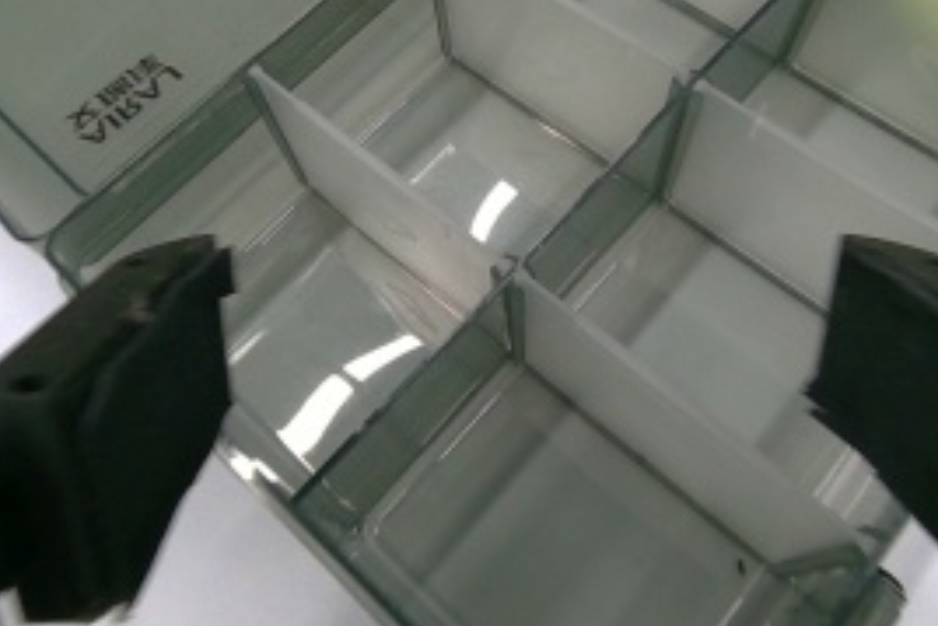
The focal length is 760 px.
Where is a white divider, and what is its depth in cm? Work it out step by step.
Location: (698, 452)
Opposite edges: (525, 313), (818, 552)
Apparent size = sqrt((818 - 525)**2 + (552 - 313)**2) = 378 px
Actual size ~ 5.9 cm
Depth = focal length * actual size / apparent size = 760 * 5.9 / 378 = 11.9 cm
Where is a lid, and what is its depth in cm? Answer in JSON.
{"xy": [68, 5], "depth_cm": 21.1}
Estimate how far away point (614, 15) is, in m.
0.193
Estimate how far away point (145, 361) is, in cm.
7.3
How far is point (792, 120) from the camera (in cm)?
17.7
